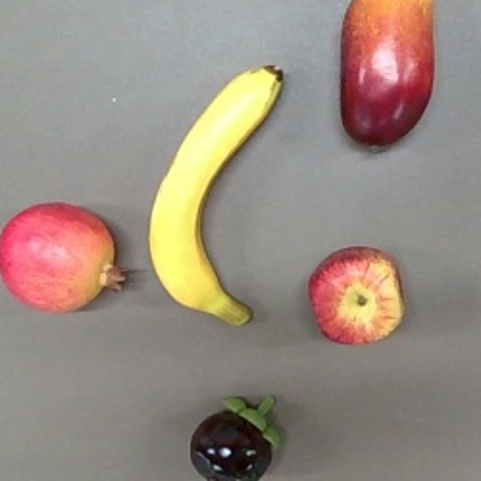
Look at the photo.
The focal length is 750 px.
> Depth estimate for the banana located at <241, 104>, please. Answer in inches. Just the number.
20.2
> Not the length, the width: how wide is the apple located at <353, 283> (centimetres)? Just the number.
6.4
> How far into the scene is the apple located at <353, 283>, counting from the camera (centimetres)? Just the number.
51.3
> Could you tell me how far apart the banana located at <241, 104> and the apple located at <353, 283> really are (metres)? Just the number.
0.145
